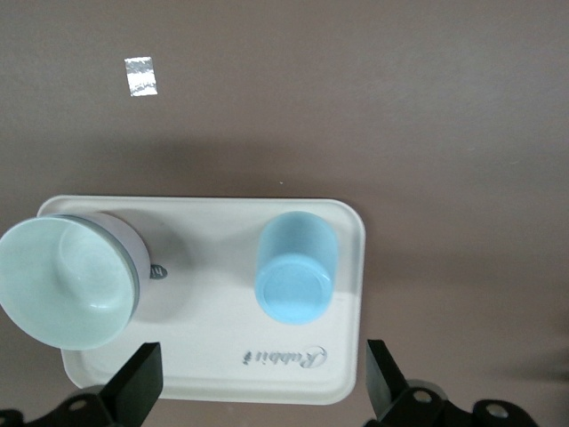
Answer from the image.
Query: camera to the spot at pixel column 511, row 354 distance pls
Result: roughly 13.5in
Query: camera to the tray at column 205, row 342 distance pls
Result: roughly 14.1in
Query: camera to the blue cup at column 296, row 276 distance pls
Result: roughly 9.5in
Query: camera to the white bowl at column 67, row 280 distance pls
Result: roughly 12.3in
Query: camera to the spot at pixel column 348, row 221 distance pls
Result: roughly 12.4in
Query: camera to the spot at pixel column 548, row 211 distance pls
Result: roughly 12.0in
